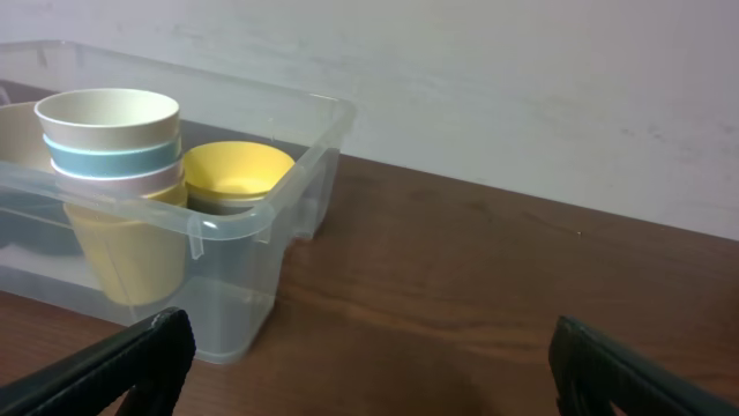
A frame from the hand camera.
To face the blue bowl located at (90, 163) head-on, the hand should translate 15.9 centimetres left and 0.5 centimetres up.
Looking down the gripper's axis, the fingertips are behind the yellow bowl located at (234, 169) by 32.3 centimetres.
The left/right gap between the gripper fingers and the yellow bowl located at (234, 169) measures 14.8 centimetres left.
From the hand's current position, the pink cup is to the left.
